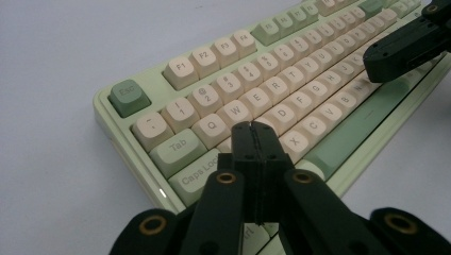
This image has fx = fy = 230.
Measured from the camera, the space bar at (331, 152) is 14 cm away.
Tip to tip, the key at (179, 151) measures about 3 cm.
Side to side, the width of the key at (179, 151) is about 2 cm.
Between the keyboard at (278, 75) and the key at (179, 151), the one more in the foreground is the key.
